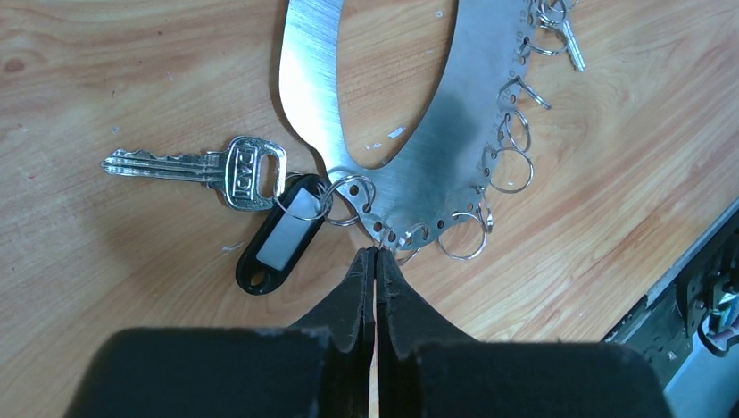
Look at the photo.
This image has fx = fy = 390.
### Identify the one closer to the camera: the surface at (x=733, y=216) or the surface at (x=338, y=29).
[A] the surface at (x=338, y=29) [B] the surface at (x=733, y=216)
A

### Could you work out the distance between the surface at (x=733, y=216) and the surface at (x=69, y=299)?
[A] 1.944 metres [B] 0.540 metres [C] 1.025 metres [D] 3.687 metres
B

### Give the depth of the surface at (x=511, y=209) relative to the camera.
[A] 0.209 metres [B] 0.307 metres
A

